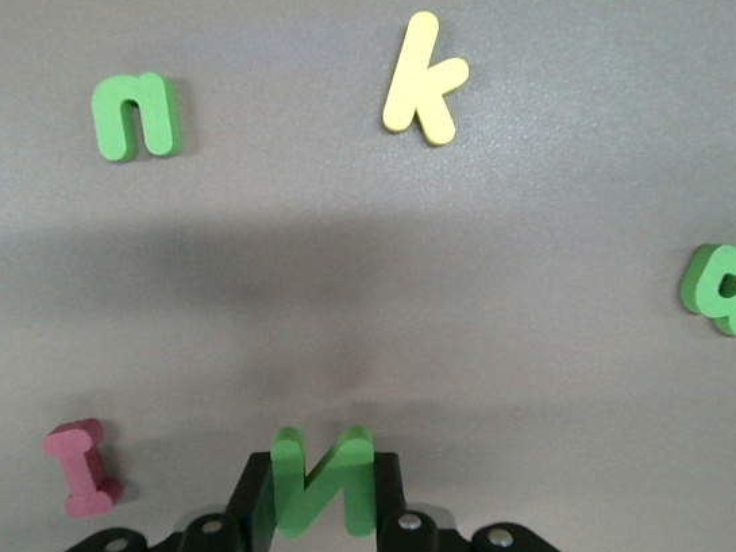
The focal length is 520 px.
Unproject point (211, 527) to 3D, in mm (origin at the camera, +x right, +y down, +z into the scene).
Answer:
(-35, 56, 113)

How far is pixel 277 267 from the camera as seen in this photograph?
169mm

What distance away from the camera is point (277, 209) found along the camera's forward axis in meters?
0.166

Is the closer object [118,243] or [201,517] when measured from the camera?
[201,517]

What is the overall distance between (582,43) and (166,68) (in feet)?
0.412

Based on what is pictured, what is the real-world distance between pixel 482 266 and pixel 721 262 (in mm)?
71

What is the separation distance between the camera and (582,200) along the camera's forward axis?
0.165 m

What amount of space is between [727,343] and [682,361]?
1.5cm

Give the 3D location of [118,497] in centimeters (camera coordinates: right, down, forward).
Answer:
(-8.8, 7.8, 17.8)

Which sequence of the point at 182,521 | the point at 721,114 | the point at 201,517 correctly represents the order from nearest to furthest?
the point at 201,517 → the point at 721,114 → the point at 182,521

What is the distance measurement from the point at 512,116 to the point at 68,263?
15.0 cm

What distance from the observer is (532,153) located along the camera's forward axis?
163 millimetres

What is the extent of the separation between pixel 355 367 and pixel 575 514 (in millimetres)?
94

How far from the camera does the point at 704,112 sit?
0.526 ft

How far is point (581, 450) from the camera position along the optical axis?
178 millimetres

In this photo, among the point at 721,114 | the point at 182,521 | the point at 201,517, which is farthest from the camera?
the point at 182,521

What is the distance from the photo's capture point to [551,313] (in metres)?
0.170

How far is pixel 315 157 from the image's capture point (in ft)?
0.536

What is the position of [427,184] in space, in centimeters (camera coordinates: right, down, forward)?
(1.8, -2.9, 16.4)

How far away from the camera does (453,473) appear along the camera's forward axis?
17.9cm

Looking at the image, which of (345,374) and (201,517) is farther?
(345,374)

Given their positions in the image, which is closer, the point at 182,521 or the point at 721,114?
the point at 721,114

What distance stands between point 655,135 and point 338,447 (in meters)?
0.134
